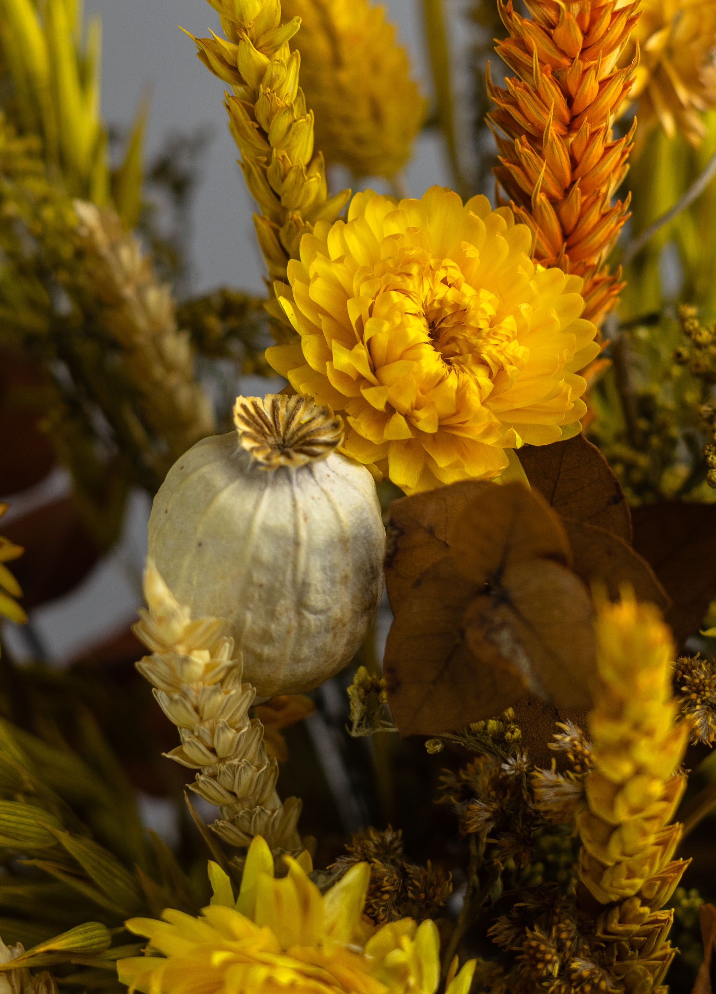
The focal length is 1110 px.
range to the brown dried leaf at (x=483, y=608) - 15.0 centimetres
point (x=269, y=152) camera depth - 17.6 centimetres
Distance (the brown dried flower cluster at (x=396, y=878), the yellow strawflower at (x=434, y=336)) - 8.5 centimetres
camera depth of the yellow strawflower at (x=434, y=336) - 17.7 centimetres
